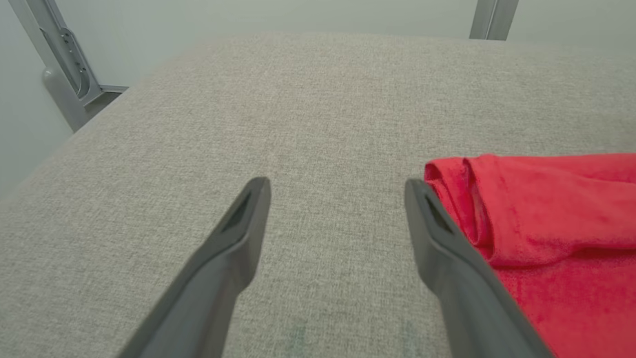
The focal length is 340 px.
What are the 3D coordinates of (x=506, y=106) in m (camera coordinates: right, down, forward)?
(0.146, -0.056, 0.253)

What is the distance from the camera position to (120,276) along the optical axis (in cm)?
17.7

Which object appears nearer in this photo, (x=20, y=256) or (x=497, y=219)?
(x=497, y=219)

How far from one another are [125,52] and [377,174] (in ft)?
2.961

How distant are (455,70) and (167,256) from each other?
277 millimetres

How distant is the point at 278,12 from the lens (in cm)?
71.2

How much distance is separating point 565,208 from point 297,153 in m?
0.154

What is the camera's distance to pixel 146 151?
0.821ft

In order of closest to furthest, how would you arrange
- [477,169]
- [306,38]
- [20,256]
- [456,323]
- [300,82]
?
1. [456,323]
2. [477,169]
3. [20,256]
4. [300,82]
5. [306,38]

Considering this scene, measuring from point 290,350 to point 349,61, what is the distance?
0.270m

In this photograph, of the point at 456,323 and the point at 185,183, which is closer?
the point at 456,323

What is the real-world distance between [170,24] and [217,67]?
561 millimetres

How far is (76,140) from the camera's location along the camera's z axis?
0.290 m

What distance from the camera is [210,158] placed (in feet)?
0.772

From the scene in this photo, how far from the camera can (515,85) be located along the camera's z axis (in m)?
0.276

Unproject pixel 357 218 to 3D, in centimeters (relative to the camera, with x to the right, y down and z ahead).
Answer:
(2.2, 2.1, 18.8)

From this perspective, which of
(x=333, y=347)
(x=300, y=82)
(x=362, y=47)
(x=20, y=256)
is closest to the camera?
(x=333, y=347)

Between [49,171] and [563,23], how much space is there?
80.3cm

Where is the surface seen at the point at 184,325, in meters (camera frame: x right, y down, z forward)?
(-0.025, 0.027, 0.064)

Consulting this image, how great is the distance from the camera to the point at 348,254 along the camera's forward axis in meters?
0.174

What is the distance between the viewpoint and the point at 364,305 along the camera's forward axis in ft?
0.514

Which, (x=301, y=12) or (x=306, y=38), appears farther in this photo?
(x=301, y=12)

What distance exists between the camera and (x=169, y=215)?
0.663 feet
